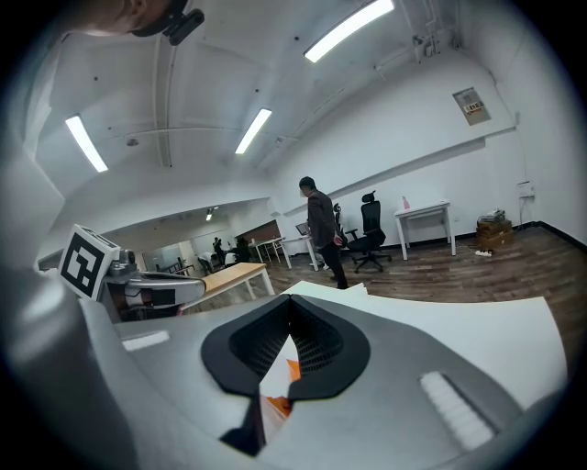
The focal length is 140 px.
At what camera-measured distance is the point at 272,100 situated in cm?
182.9

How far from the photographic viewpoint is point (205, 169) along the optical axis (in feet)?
9.32

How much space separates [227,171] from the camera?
10.440 feet

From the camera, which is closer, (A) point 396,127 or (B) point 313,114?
(A) point 396,127

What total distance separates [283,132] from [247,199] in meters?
1.82

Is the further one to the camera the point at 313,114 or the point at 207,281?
the point at 313,114

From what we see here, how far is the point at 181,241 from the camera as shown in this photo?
155.08 inches

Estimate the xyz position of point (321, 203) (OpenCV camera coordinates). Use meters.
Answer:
(0.306, -0.269, 1.456)

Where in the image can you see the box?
(281, 403)

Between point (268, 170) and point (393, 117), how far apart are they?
10.785ft

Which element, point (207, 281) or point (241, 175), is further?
point (241, 175)

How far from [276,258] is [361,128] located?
417.0cm

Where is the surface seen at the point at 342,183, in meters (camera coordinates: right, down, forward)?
(0.937, -0.855, 2.467)

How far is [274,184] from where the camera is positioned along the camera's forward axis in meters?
3.83

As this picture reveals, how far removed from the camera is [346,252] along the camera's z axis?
287.4cm

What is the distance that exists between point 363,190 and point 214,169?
3.35m

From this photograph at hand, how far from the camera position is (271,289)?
4.453 ft

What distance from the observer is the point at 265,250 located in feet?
15.48
